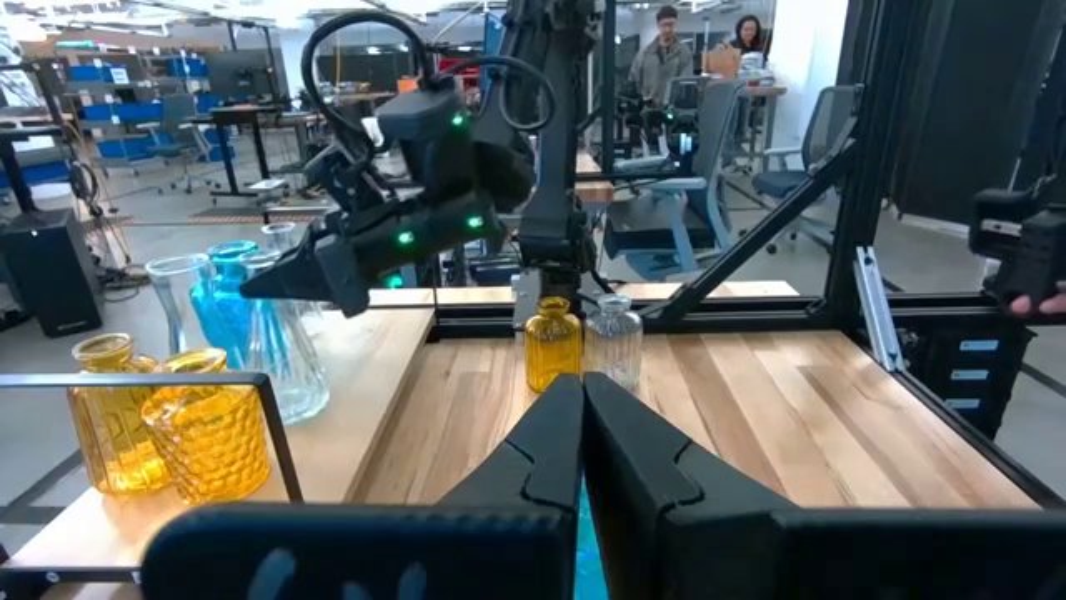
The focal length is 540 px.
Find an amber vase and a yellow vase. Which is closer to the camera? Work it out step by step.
Amber vase: at (124, 464), depth ≈ 38.7 cm
Yellow vase: at (553, 325), depth ≈ 57.2 cm
Comparison: 38.7 < 57.2
Closer: amber vase
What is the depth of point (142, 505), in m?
0.380
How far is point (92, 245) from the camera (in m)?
3.650
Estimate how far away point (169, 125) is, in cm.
474.4
